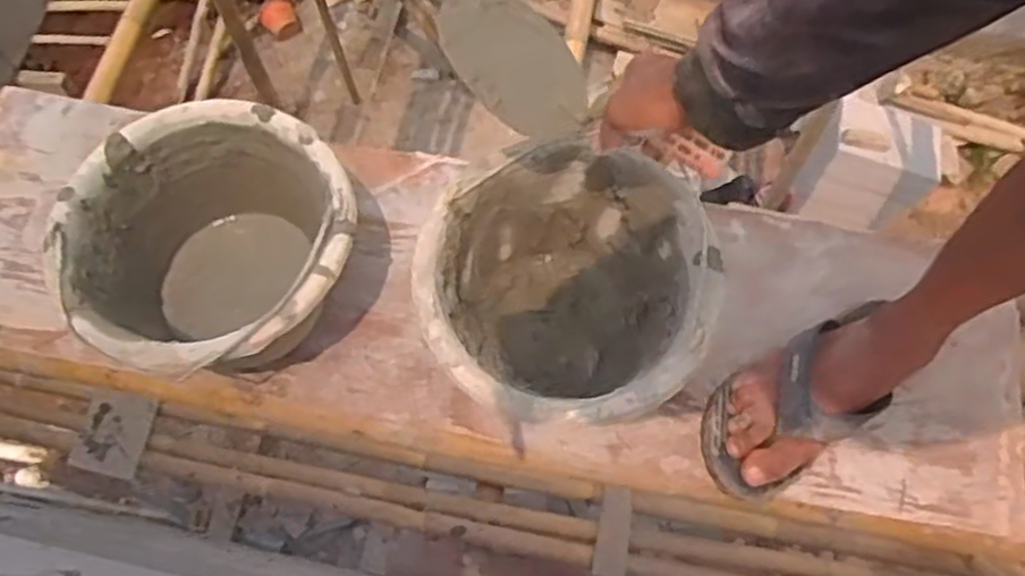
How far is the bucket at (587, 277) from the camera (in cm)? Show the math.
Opposite edges: (411, 277), (724, 277)
Physical size ~ 28.2 cm
Size in the image = 724 - 411 = 313 px
Focal length ~ 820 px
Distance from the camera = focal length * physical size / size in the image = 820 * 28.2 / 313 = 73.9 cm
